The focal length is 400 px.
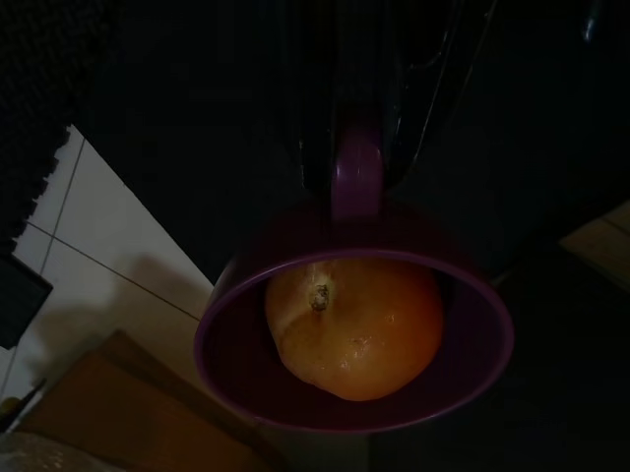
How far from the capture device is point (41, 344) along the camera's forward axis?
827mm

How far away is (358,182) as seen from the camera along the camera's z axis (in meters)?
0.076

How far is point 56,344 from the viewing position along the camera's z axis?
2.698ft

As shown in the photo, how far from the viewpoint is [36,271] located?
73.9cm

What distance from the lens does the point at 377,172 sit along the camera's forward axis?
2.97 inches

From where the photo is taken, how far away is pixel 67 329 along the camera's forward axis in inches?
31.56

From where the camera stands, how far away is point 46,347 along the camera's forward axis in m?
0.830

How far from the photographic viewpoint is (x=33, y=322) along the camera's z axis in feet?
2.640
